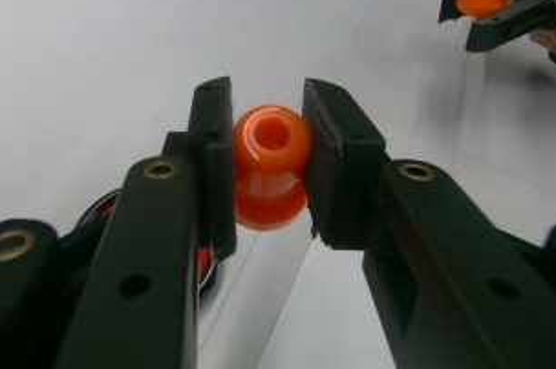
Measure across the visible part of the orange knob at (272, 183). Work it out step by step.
Physical size ≈ 3.1 cm
Endpoints: (272, 106), (272, 229)
Size in pixels = 229 - 106 = 123 px
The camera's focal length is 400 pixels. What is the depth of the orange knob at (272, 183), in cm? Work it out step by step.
Distance from the camera = focal length × physical size / size in pixels = 400 × 3.1 / 123 = 10.1 cm
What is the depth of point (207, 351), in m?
0.165
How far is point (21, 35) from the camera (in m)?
0.269
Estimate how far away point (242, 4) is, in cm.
33.6
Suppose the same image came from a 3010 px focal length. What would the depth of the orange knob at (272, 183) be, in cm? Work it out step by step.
Distance from the camera = focal length × physical size / size in pixels = 3010 × 3.1 / 123 = 75.9 cm
